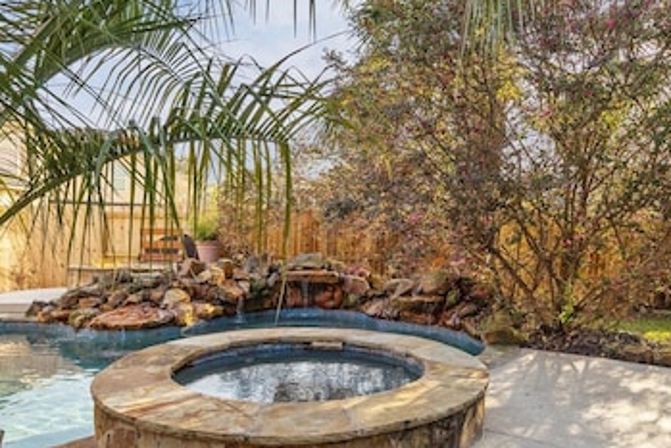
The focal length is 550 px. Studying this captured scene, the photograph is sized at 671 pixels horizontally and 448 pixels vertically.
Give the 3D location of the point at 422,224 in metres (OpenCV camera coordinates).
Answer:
(1.02, 0.01, 6.22)

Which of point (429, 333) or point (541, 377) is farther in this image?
point (429, 333)

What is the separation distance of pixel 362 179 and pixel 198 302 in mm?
4453

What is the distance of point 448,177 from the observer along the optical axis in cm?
574

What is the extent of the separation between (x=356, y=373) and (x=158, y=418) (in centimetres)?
225

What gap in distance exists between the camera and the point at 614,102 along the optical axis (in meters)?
5.24

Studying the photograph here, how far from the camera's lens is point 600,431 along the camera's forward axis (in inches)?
135

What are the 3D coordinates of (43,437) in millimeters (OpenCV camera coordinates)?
(-2315, 1722, 4518)

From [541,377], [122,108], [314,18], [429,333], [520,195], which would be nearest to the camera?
[314,18]

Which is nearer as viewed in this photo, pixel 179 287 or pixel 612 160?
pixel 612 160

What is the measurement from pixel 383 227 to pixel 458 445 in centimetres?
391

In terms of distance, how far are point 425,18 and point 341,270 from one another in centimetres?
589

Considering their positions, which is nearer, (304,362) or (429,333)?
(304,362)

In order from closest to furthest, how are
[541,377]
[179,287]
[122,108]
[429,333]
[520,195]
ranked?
[122,108] → [541,377] → [520,195] → [429,333] → [179,287]

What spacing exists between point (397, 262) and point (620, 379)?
359 centimetres

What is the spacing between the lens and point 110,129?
75.2 inches

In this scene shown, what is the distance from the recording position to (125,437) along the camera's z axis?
10.0ft

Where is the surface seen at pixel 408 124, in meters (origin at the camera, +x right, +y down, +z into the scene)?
(0.79, -1.04, 5.79)

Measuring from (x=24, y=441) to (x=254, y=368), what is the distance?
1.86 meters

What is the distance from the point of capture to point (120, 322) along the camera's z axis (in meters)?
8.61

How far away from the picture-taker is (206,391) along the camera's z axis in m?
4.35

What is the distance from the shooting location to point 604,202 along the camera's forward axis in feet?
18.6

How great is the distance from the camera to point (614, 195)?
222 inches
